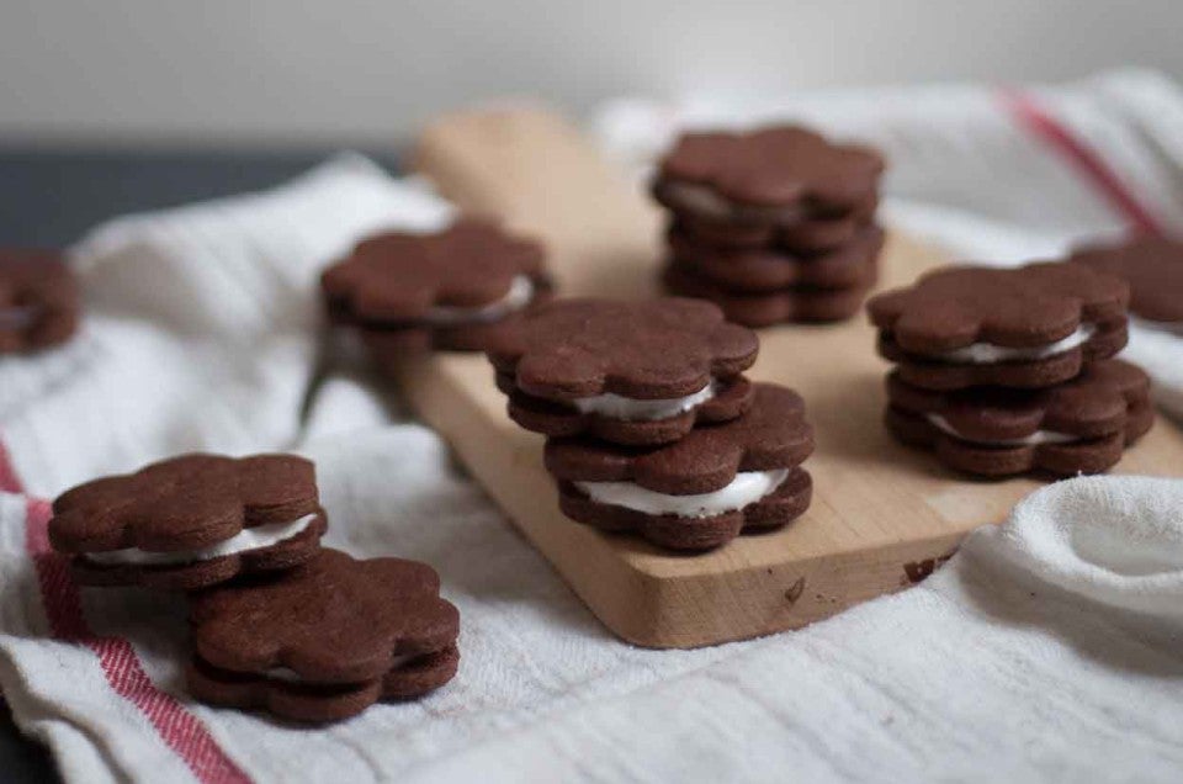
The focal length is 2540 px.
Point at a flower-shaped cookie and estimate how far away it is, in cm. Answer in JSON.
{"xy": [324, 637], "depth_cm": 54.9}
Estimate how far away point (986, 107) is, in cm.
89.4
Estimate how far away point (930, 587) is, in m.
0.582
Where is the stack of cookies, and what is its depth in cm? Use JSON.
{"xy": [264, 584], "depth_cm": 57.5}
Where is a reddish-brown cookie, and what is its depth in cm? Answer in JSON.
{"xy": [190, 520], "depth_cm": 56.3}
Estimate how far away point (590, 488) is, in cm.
59.0
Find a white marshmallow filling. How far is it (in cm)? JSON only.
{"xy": [211, 550], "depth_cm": 57.2}
